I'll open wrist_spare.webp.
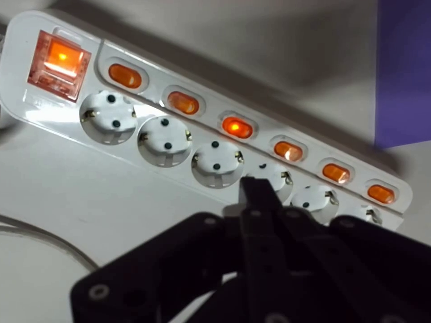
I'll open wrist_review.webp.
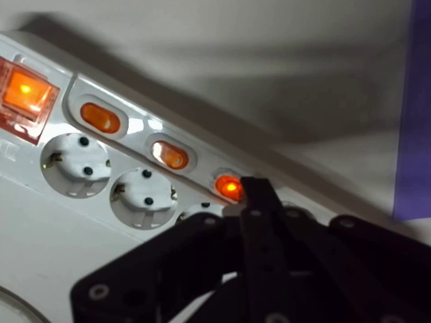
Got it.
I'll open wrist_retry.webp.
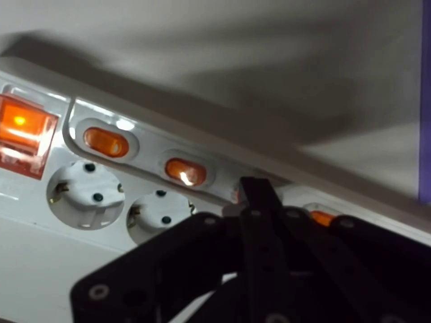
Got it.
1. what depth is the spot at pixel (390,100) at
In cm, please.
From the viewpoint of this photo, the spot at pixel (390,100) is 20.6 cm away.
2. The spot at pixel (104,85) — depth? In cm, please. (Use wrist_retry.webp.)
The picture puts the spot at pixel (104,85) at a depth of 18.3 cm.
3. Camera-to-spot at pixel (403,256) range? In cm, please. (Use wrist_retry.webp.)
The depth at the spot at pixel (403,256) is 10.6 cm.
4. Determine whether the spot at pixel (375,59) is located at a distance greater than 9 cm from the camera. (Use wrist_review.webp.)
Yep.
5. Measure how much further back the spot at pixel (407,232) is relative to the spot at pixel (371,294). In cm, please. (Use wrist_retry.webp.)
The spot at pixel (407,232) sits deeper in the scene than the spot at pixel (371,294), by 12.0 cm.
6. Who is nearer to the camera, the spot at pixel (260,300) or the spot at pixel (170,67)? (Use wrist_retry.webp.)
Between the spot at pixel (260,300) and the spot at pixel (170,67), the one more in the foreground is the spot at pixel (260,300).
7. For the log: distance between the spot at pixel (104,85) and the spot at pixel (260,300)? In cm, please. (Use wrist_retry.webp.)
The straight-line distance between the spot at pixel (104,85) and the spot at pixel (260,300) is 15.0 cm.
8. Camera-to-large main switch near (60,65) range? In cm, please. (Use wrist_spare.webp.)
The range from the camera to the large main switch near (60,65) is 20.7 cm.
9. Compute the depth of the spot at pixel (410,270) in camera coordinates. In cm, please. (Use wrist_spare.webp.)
Along the camera's viewing axis, the spot at pixel (410,270) is 10.5 cm out.
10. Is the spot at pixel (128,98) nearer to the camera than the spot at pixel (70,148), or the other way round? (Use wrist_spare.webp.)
Checking the spot at pixel (70,148) against the spot at pixel (128,98), the one with less depth is the spot at pixel (128,98).
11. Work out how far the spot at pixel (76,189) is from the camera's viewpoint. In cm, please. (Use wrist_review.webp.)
The depth at the spot at pixel (76,189) is 19.2 cm.
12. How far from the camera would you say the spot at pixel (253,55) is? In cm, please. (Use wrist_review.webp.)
Looking through the camera, the spot at pixel (253,55) is about 20.2 cm away.
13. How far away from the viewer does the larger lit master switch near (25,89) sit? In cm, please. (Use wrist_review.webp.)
The depth of the larger lit master switch near (25,89) is 16.5 cm.
